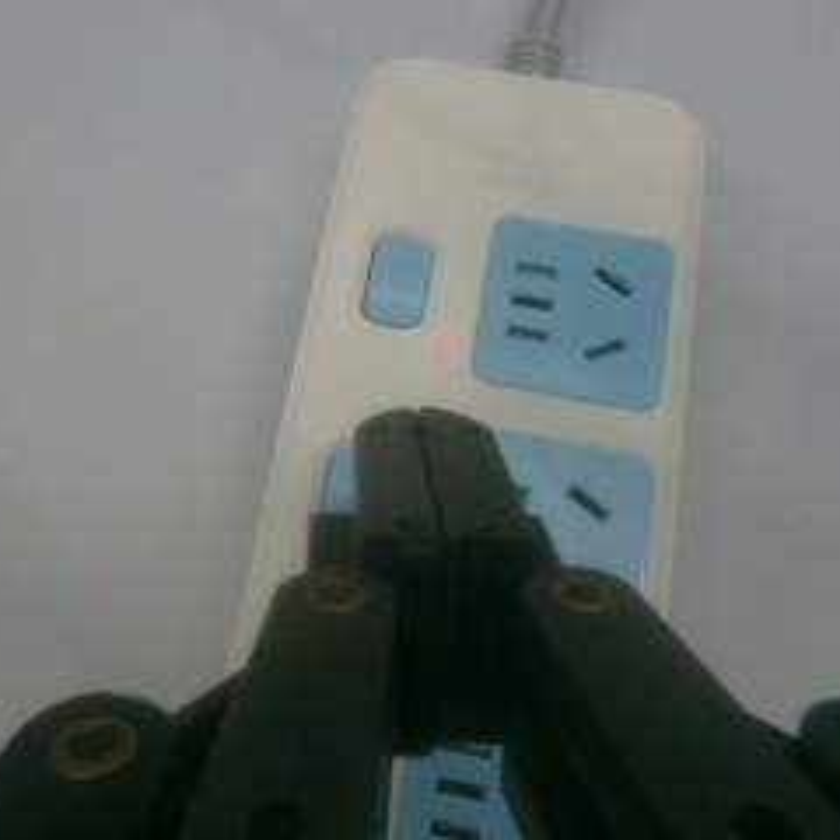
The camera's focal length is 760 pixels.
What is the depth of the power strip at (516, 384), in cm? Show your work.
True span ≈ 7.1 cm
Edge pixels: (297, 355), (679, 406)
Span in pixels = √((679 − 297)² + (406 − 355)²) = 385 px
Depth = focal length × true span ÷ span in pixels = 760 × 7.1 ÷ 385 = 14.0 cm
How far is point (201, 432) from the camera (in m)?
0.168
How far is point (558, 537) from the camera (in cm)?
13.2
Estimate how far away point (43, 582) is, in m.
0.160
